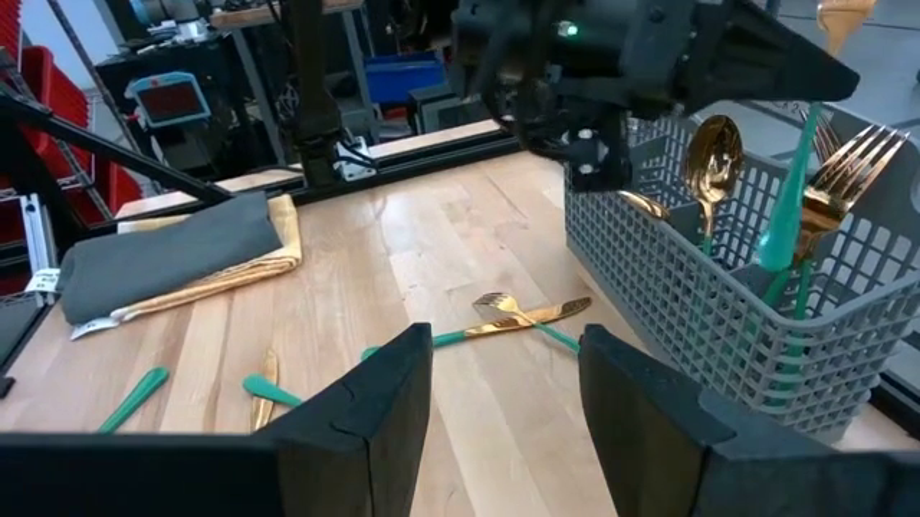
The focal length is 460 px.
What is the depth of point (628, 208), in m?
0.37
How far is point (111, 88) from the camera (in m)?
2.19
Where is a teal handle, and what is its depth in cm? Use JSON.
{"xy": [154, 378], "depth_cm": 44.1}
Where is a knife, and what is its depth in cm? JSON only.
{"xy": [548, 315], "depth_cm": 44.7}
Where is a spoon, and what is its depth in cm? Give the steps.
Position in the image: (713, 151)
Edges: (685, 174), (731, 190)
Span in pixels = √((731 - 685)² + (190 - 174)²) = 49 px
Actual span ≈ 3.5 cm
Distance from the camera = focal length · actual span / span in pixels = 460 · 3.5 / 49 = 32.9 cm
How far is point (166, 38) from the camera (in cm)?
232.8
